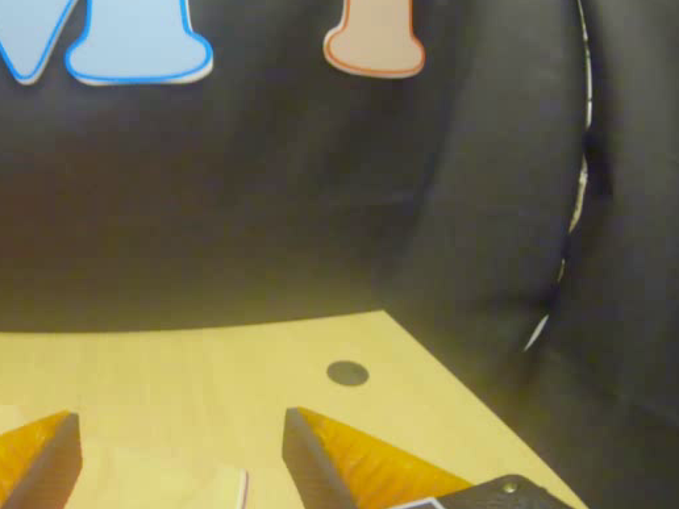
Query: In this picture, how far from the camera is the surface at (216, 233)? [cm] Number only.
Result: 55.7
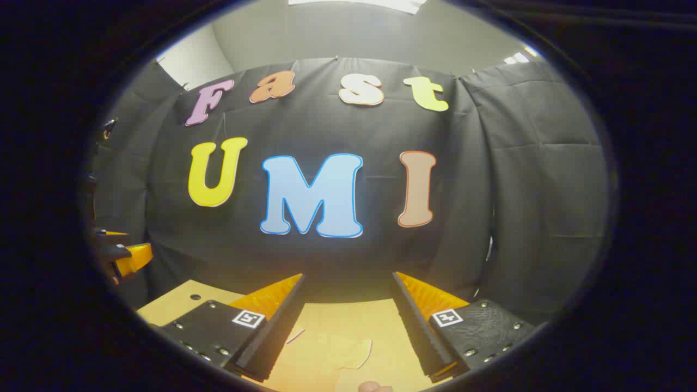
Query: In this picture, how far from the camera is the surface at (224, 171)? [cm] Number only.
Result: 64.0
